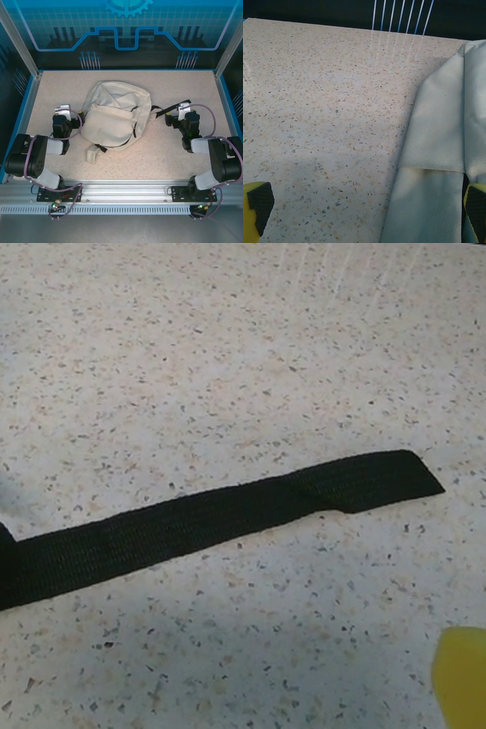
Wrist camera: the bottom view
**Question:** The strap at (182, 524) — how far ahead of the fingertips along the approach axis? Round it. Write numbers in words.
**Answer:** eleven centimetres

